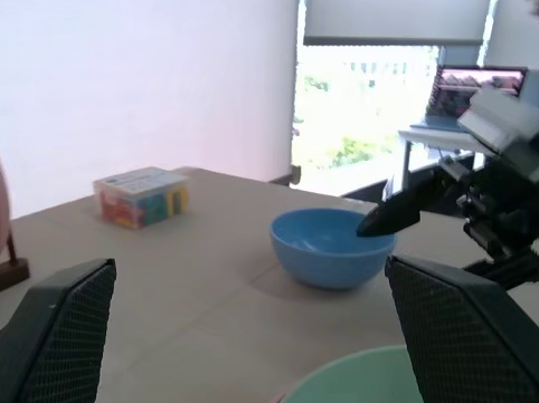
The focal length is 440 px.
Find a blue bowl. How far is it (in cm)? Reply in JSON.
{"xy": [302, 253], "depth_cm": 44.2}
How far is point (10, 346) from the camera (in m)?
0.064
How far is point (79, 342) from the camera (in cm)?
7.8
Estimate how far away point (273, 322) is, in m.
0.409
